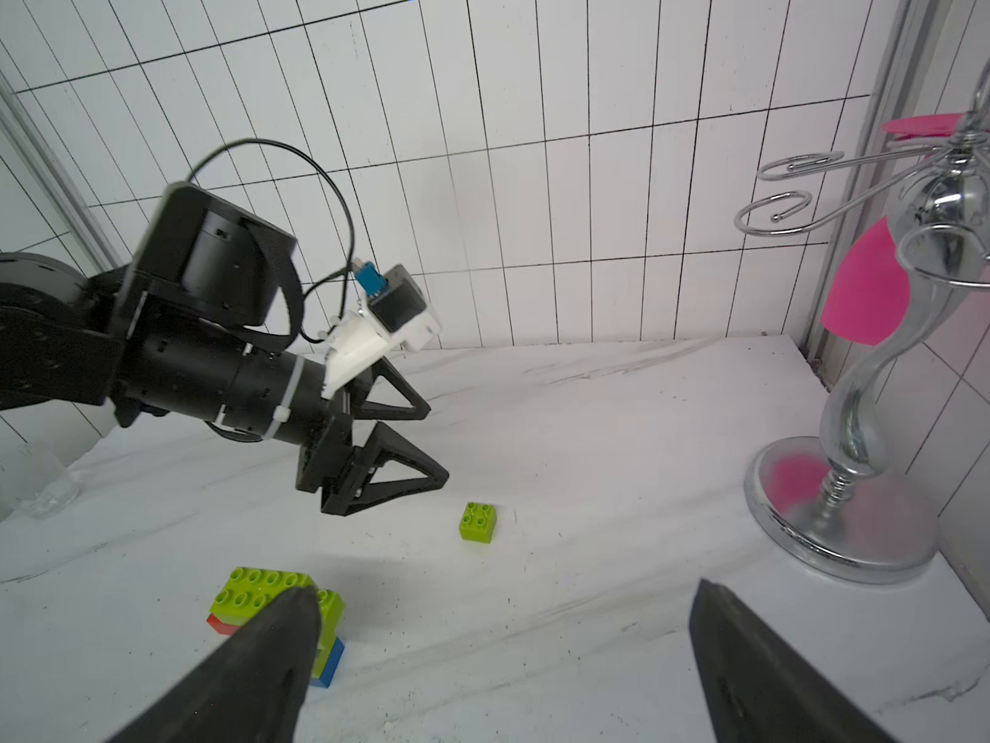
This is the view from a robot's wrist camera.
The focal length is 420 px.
- how much further forward from the gripper tips to the green toy block at (479, 519)
Measure in cm.
- Around 26.4 cm
- Must the end effector translate rightward to align with the green toy block at (479, 519)? (yes/no)
- No
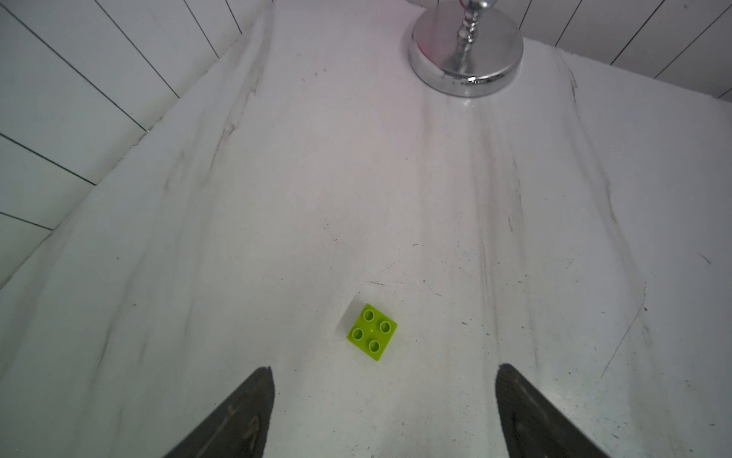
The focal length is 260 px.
- how much further forward from the gripper tips to the small lime square brick at (372, 331)
Measure in cm.
- Around 8.9 cm
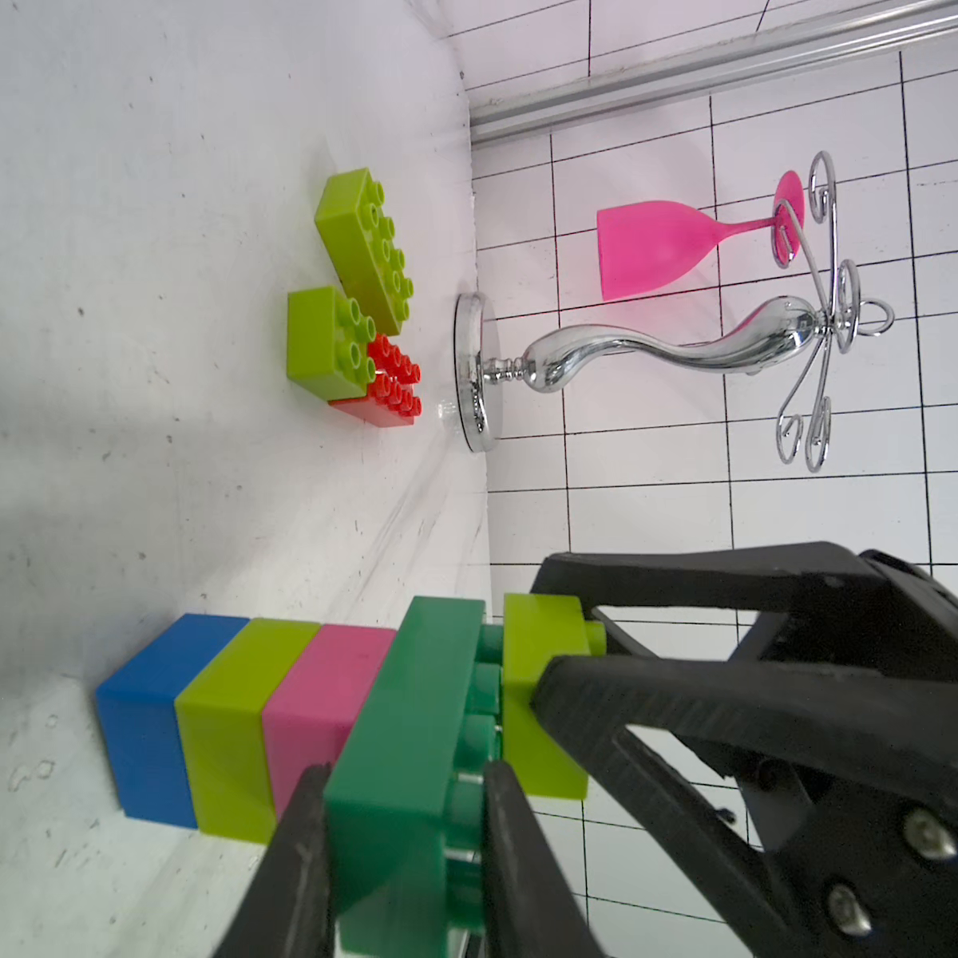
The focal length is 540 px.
- how much further forward from the gripper tips to the green toy block at (353, 224)
Measure in cm.
- Around 18.4 cm
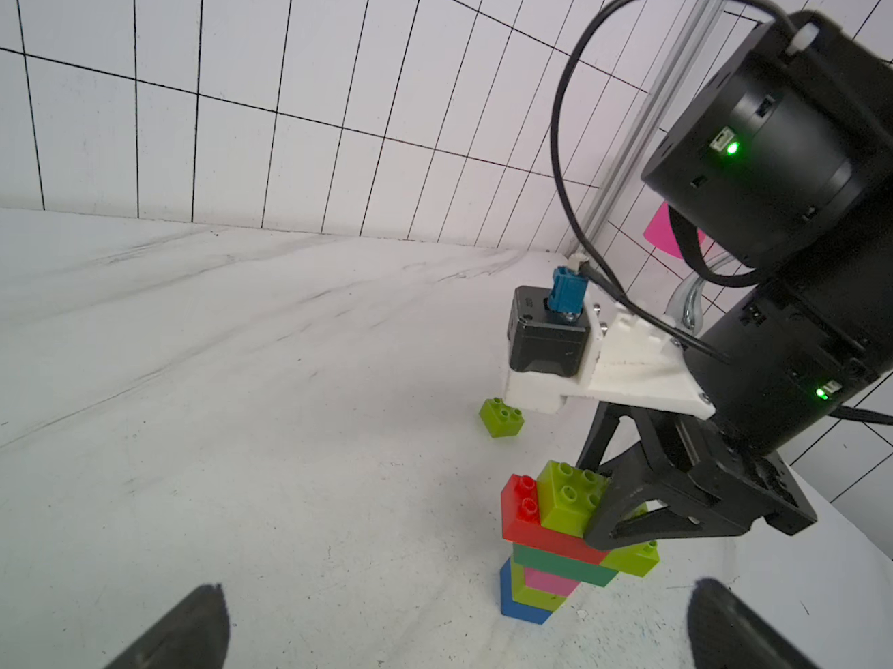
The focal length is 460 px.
- how much further forward from the gripper tips to the small lime square brick at (571, 489)
Measure in cm.
- Around 13.4 cm
